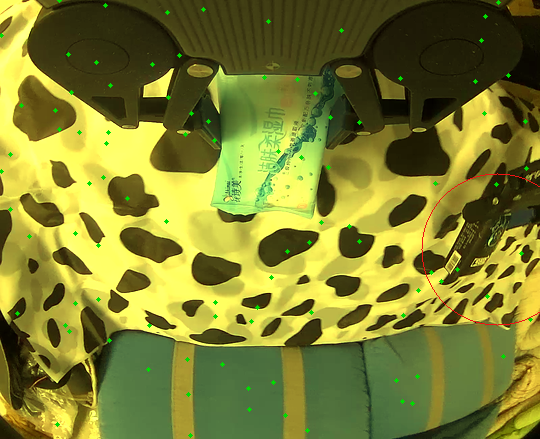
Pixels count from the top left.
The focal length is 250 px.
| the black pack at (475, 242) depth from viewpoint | 6.5 inches |
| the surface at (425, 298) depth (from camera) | 17.1 inches |
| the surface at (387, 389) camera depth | 17.2 inches |
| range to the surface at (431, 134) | 9.9 inches |
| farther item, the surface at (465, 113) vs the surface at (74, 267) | the surface at (74, 267) |
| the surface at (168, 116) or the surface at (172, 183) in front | the surface at (168, 116) |
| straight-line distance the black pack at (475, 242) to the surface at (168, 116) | 9.3 inches |
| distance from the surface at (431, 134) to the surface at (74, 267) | 21.8 inches |
